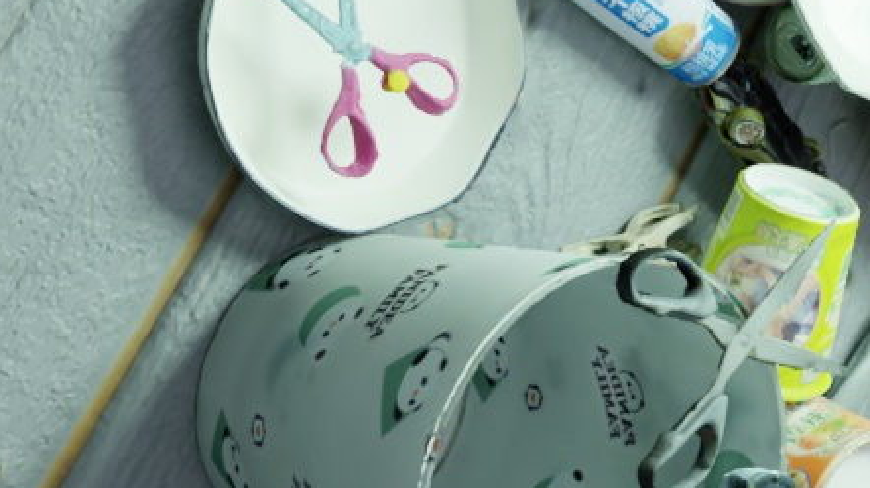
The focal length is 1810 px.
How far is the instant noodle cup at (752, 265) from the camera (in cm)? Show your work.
Endpoints: (822, 176), (785, 402)
Physical span ≈ 14.7 cm
Span in the image = √((822 − 785)² + (402 − 176)²) = 229 px
Depth = focal length × physical span / span in the image = 1810 × 14.7 / 229 = 116.2 cm
